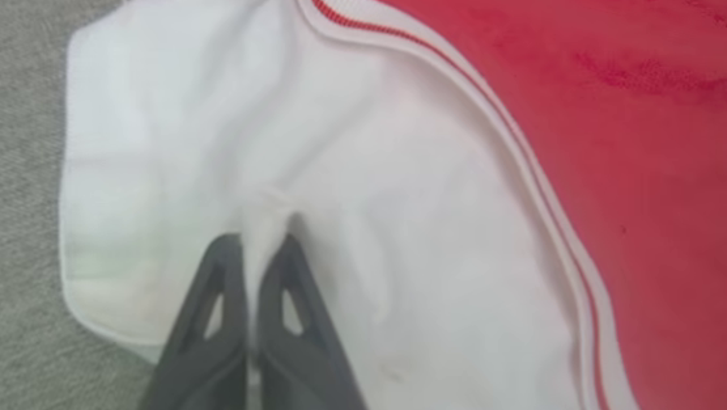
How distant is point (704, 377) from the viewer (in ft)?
0.497

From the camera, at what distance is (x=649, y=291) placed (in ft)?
0.508

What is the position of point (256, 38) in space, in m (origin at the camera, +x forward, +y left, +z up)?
(0.147, 0.025, 0.039)

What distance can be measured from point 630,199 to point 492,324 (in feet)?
0.166

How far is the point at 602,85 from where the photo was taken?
0.173 meters

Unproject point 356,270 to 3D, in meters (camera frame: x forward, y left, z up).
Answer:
(0.133, 0.002, -0.013)

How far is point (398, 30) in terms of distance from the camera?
0.519ft

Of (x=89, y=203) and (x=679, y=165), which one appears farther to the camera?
(x=679, y=165)

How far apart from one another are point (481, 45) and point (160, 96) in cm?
8.2

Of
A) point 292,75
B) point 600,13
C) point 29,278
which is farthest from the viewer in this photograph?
point 600,13

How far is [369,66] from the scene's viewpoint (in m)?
0.153

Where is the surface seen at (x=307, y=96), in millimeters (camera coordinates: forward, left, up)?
(146, 13, 25)

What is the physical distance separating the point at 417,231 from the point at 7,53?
0.100 m

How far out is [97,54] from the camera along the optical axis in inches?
5.45

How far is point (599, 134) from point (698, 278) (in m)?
0.041

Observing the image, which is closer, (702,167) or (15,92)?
(15,92)

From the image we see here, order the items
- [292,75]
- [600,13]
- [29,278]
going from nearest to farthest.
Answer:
[29,278] < [292,75] < [600,13]

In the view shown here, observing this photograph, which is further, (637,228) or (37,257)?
(637,228)

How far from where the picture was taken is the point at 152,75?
13.7cm

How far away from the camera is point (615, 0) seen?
0.183 m

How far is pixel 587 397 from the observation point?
14.1cm

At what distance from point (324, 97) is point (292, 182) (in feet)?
0.078

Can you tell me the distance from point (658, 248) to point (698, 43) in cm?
6.4
